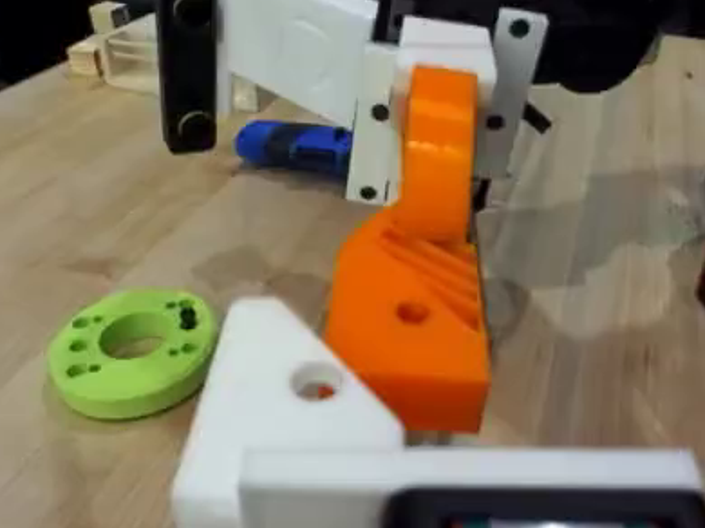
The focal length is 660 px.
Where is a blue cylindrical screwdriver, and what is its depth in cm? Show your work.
Position in the image: (293, 147)
Endpoints: (289, 168), (296, 124)
Size in pixels = sqrt((296 - 289)^2 + (168 - 124)^2) = 45 px
True size ≈ 3.8 cm
Depth = focal length * true size / size in pixels = 660 * 3.8 / 45 = 55.7 cm
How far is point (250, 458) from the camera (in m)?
0.12
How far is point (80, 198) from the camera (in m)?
0.52
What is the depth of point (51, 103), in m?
0.67
